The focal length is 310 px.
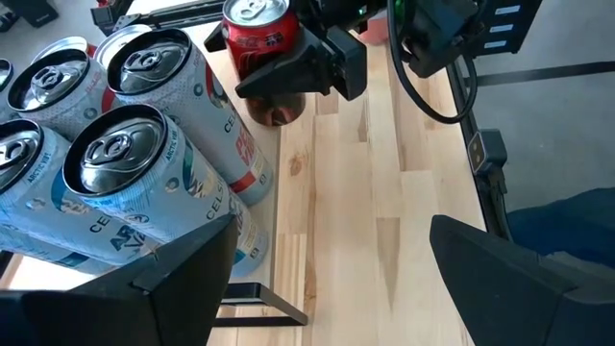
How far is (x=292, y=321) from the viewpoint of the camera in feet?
1.220

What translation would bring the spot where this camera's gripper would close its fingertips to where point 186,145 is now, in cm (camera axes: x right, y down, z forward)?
(-7.3, -3.4, 5.0)

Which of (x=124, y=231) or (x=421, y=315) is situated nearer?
(x=124, y=231)

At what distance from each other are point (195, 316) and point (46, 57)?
226 mm

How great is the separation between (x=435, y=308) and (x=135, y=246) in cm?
31.5

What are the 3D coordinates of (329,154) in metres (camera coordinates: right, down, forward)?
(0.030, -0.033, 0.486)

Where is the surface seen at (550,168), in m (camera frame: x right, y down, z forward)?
(0.967, -0.028, 1.235)

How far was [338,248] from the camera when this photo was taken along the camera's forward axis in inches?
16.08

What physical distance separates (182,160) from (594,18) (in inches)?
87.50

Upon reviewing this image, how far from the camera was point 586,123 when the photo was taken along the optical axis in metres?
1.302

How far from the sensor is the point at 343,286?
0.384m

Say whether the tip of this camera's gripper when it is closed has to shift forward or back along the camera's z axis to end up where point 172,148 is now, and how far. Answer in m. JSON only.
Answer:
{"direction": "forward", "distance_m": 0.038}

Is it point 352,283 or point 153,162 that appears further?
point 352,283

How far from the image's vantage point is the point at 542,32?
5.242ft

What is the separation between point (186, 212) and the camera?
0.167 metres

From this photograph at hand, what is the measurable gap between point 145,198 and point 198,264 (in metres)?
0.081

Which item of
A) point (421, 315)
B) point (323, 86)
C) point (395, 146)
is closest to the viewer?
point (323, 86)

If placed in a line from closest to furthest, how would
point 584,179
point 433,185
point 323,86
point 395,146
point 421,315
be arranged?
point 323,86, point 421,315, point 433,185, point 395,146, point 584,179

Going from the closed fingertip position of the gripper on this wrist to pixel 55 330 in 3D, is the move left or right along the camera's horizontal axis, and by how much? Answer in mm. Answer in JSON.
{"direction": "left", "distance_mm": 43}

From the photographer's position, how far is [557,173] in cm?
121.9

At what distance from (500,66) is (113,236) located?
180.9 centimetres

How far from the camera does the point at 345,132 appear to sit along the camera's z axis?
500 millimetres

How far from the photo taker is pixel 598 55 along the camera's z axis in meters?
1.459

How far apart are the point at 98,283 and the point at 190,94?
0.144 meters

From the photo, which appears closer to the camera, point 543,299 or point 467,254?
point 543,299

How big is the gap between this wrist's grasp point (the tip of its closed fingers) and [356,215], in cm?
32.4

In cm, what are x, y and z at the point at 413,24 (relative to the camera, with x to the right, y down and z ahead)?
(9.1, -13.1, 26.8)
